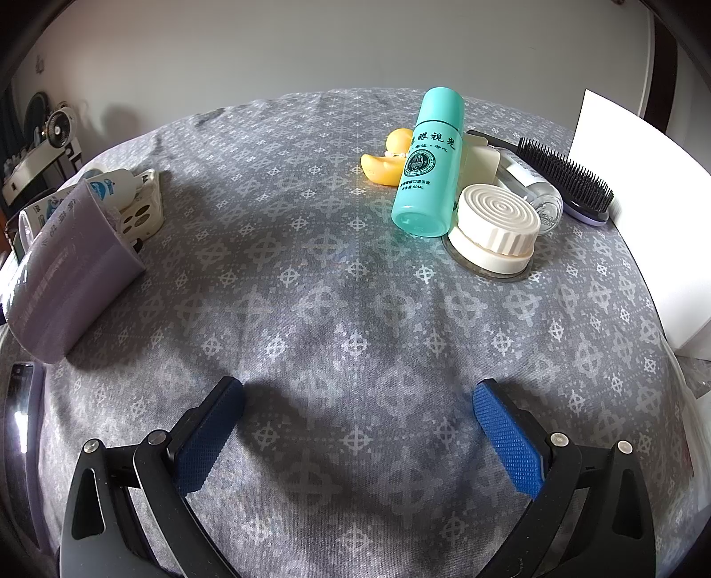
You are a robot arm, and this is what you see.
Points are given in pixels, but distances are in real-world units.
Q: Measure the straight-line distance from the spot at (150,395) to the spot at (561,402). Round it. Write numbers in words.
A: Twenty-three centimetres.
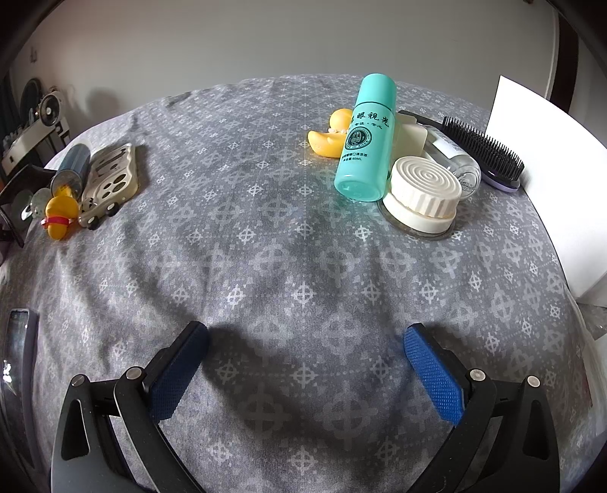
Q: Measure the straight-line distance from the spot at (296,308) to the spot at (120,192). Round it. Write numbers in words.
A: Twenty-three centimetres.
